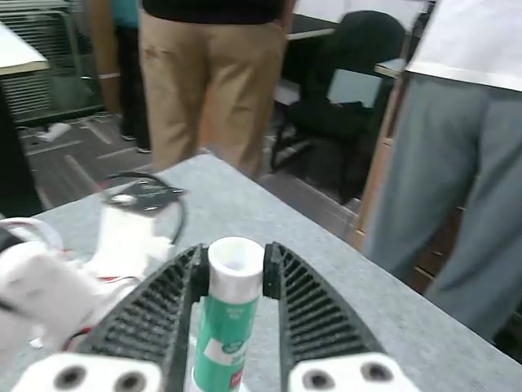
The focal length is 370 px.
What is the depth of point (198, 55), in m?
0.868
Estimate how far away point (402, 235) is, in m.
0.782
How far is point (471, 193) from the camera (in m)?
0.679
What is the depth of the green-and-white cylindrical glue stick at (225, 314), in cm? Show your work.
True size ≈ 2.0 cm
Opposite edges: (201, 311), (253, 318)
Size in pixels = √((253 - 201)² + (318 - 311)²) = 52 px
Depth = focal length · true size / size in pixels = 370 · 2.0 / 52 = 14.2 cm
